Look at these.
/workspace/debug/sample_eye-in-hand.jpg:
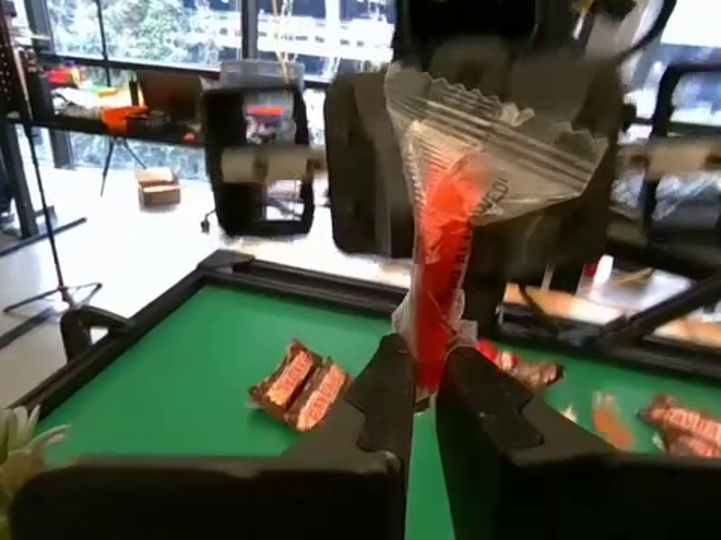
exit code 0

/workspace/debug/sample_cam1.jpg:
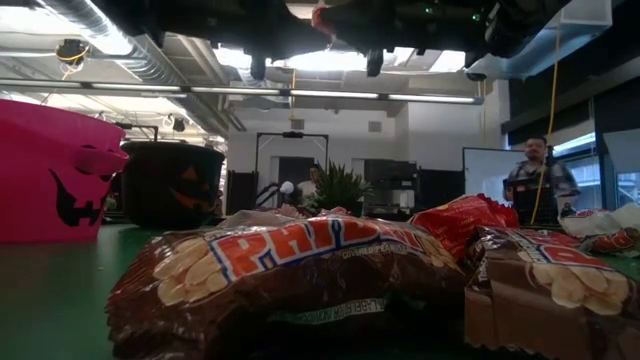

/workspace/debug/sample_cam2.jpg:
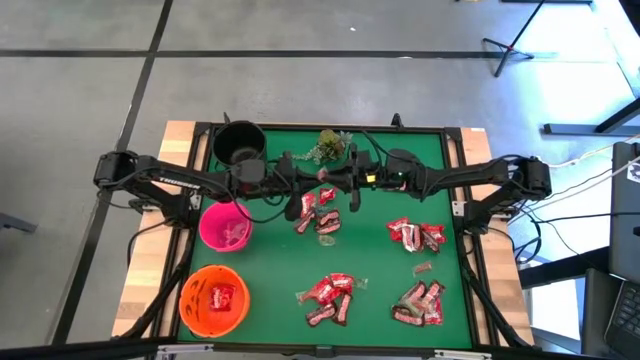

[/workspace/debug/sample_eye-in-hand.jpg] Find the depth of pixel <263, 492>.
approx. 35 mm

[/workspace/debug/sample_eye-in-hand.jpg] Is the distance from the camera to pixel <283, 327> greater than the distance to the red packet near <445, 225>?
yep

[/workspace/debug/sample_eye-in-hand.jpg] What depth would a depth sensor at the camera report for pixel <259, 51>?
approx. 3109 mm

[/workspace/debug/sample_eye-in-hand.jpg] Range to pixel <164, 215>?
approx. 3190 mm

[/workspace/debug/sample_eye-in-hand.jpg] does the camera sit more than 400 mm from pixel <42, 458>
nope

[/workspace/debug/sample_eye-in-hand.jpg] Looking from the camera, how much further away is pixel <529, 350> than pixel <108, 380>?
approx. 104 mm

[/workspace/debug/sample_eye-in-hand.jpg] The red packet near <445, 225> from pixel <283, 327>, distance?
approx. 496 mm

